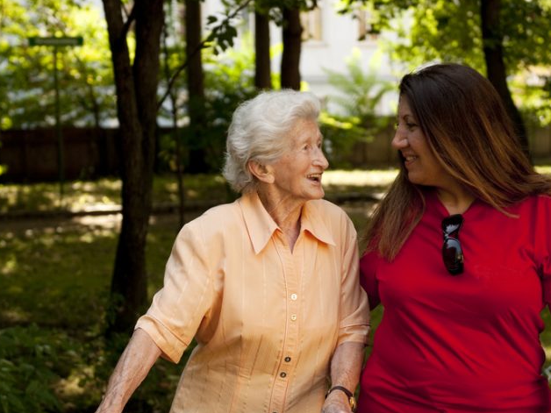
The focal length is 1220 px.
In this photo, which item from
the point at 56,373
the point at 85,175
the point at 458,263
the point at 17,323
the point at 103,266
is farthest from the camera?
the point at 85,175

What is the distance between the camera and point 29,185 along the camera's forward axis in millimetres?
27139

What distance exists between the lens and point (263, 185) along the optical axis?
3360 millimetres

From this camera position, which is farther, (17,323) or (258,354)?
(17,323)

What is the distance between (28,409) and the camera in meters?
6.78

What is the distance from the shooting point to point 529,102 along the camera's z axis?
27.5 m

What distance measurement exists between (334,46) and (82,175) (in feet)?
56.3

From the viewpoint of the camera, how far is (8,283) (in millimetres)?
13548

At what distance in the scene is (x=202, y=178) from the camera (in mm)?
25428

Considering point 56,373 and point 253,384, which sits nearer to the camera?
point 253,384

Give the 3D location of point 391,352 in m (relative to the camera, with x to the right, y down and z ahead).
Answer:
(0.31, 0.39, 3.28)

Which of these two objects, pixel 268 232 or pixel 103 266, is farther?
pixel 103 266

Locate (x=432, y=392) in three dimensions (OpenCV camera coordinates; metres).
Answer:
(0.41, 0.49, 3.18)

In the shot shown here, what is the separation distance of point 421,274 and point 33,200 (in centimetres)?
2052

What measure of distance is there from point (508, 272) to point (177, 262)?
2.89 ft

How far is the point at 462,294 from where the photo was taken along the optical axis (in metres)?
3.14

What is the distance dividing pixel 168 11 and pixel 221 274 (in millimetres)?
10579

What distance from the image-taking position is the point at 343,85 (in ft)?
117

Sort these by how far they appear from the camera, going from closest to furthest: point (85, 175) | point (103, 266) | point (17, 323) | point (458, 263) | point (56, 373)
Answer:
point (458, 263) → point (56, 373) → point (17, 323) → point (103, 266) → point (85, 175)

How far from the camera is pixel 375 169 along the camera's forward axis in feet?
110

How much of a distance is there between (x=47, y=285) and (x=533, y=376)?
34.8ft

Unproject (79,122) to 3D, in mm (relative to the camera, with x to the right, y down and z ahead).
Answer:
(-5006, -2150, 31242)

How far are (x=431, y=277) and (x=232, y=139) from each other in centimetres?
65
